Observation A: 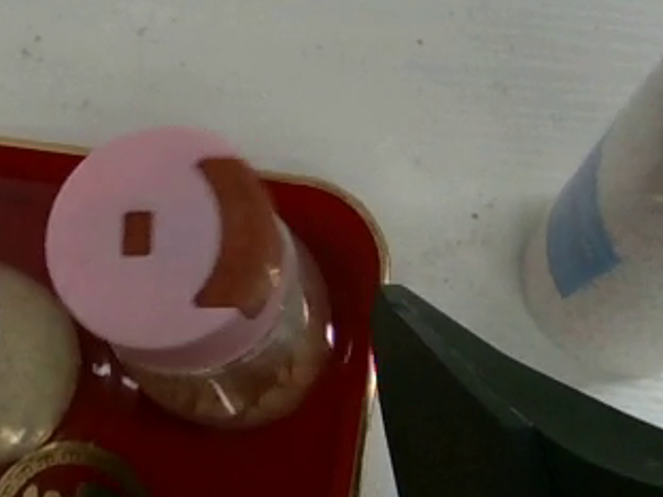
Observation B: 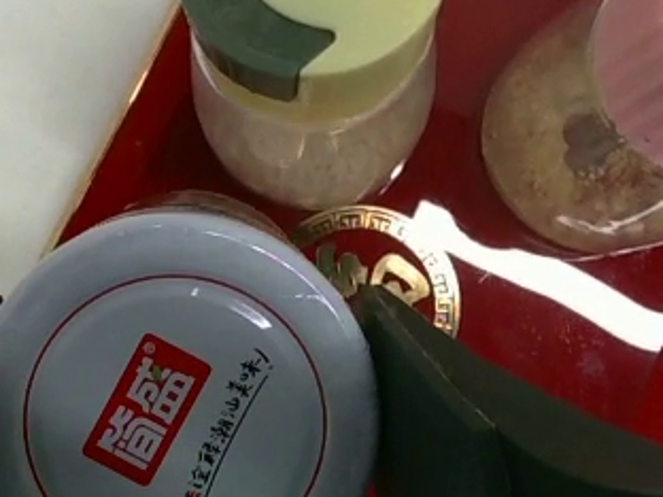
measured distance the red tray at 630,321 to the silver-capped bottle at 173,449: 15.8 centimetres
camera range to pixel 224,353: 11.8 centimetres
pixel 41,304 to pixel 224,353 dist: 2.7 centimetres
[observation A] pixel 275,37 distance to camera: 29.6 centimetres
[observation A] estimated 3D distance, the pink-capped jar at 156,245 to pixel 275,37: 15.3 centimetres
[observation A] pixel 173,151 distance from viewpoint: 16.9 centimetres
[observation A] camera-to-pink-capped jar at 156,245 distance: 16.3 centimetres
